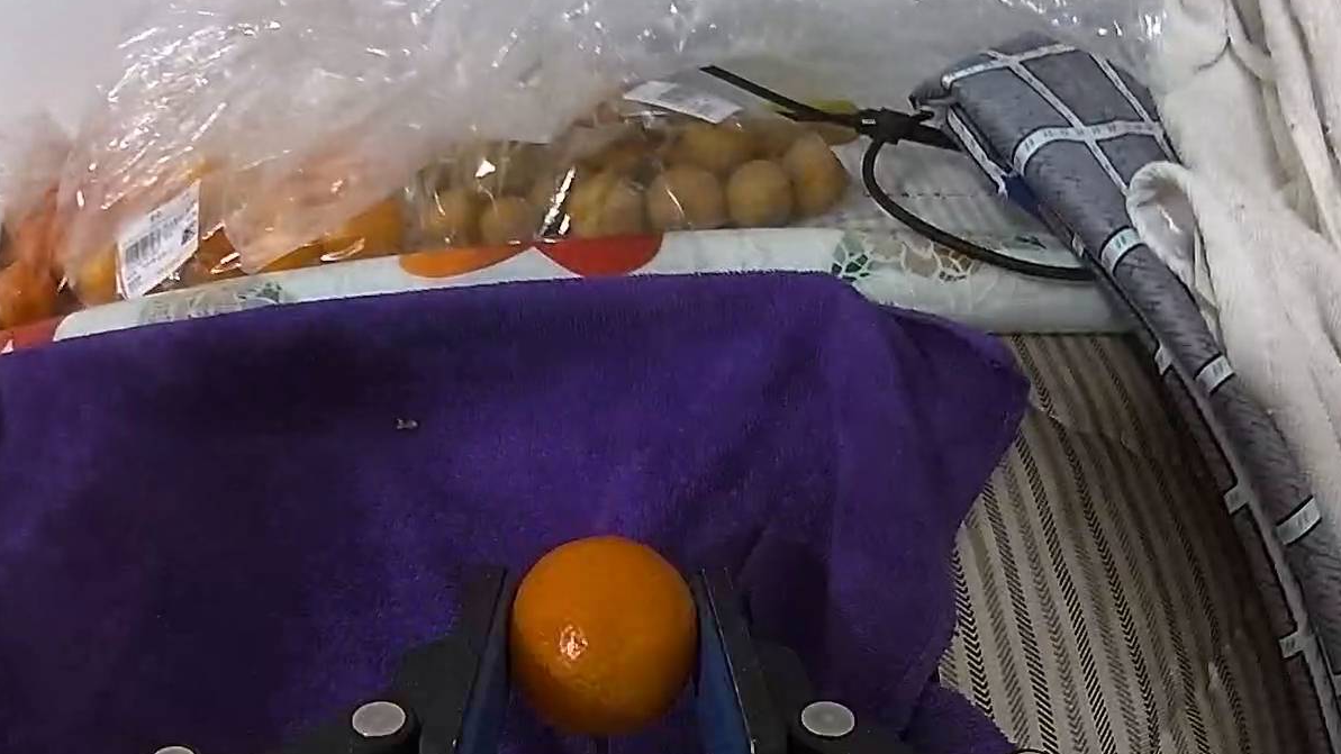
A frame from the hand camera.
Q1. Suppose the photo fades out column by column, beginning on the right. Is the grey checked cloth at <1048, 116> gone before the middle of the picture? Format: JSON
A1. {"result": "yes"}

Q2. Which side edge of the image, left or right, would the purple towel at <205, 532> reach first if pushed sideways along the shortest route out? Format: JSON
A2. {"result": "left"}

